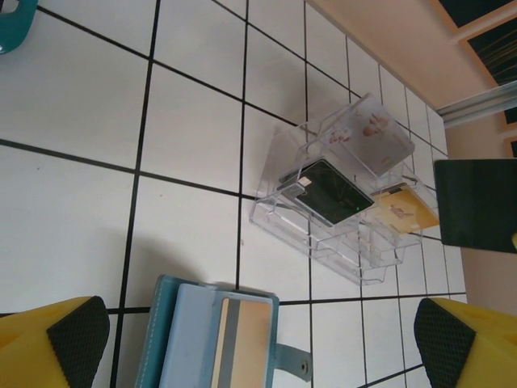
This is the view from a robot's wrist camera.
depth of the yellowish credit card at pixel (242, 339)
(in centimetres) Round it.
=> Judging by eye, the yellowish credit card at pixel (242, 339) is 26 cm from the camera.
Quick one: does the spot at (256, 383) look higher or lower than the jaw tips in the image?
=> The spot at (256, 383) is lower in the image.
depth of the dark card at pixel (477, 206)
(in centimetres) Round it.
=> Judging by eye, the dark card at pixel (477, 206) is 20 cm from the camera.
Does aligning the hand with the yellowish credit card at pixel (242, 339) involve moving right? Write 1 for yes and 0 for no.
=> 0
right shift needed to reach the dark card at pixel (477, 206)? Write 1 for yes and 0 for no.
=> 1
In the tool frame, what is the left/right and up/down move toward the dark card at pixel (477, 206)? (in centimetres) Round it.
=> In the end effector's frame, pointing the fingers straight at the dark card at pixel (477, 206) calls for a shift of 14 cm right and 2 cm down.
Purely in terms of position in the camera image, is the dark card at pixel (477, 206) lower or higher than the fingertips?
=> In the camera image, the dark card at pixel (477, 206) appears higher than the fingertips.
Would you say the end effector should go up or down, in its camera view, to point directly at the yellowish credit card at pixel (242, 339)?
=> In my own camera frame, to point at the yellowish credit card at pixel (242, 339) I have to go down.
